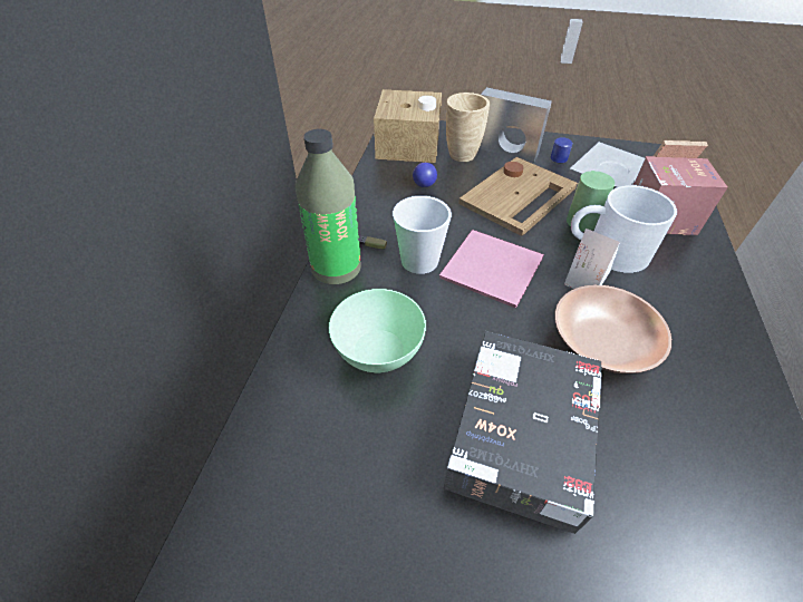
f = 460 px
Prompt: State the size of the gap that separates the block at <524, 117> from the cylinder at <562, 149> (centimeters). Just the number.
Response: 2

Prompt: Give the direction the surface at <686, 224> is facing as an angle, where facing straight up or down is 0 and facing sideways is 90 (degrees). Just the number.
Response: 90

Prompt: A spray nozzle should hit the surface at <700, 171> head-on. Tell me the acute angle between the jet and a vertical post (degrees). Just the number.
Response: 0

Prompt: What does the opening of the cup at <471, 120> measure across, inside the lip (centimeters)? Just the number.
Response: 6

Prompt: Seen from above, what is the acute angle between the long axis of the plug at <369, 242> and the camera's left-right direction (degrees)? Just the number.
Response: 17

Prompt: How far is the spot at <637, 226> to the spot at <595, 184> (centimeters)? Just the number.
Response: 10

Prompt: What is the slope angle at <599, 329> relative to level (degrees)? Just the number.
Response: 0

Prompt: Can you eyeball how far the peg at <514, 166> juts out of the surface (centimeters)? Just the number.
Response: 1

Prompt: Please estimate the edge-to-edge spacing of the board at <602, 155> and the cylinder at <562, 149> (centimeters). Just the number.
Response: 2

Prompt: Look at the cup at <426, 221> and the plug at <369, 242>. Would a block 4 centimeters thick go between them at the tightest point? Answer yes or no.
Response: no

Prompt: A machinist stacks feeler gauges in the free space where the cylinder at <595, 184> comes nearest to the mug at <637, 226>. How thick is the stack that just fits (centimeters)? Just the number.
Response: 1

